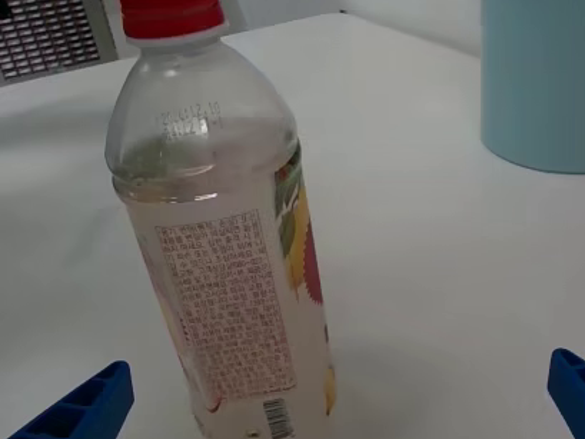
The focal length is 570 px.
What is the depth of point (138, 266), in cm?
39.3
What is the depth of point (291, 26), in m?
0.957
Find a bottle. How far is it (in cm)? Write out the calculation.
Pixel: (210, 178)
Opposite edges: (134, 232), (302, 182)
Apparent size = √((302 - 134)² + (232 - 182)²) = 175 px
Actual size ≈ 5.9 cm
Depth = focal length · actual size / apparent size = 570 · 5.9 / 175 = 19.2 cm
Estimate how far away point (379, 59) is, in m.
0.750
